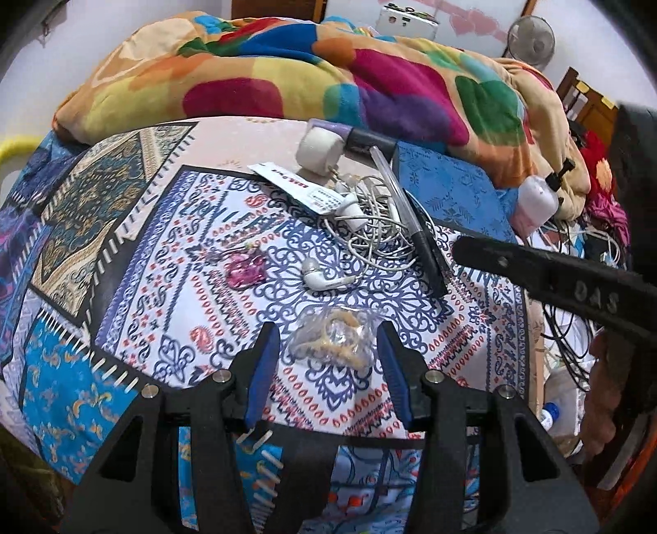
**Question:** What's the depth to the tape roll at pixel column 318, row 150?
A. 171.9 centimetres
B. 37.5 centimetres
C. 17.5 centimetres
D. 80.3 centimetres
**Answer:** C

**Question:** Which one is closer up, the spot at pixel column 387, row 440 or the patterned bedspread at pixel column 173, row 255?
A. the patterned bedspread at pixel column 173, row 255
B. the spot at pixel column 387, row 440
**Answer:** B

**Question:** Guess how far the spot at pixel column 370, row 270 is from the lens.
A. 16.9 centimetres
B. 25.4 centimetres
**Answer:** A

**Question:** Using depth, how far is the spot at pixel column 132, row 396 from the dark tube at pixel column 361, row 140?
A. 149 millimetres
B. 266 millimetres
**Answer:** B

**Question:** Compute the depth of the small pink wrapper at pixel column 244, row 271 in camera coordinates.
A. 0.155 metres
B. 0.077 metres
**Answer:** A

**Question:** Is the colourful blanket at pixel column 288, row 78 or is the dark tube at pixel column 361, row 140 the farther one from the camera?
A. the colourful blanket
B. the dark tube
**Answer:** A

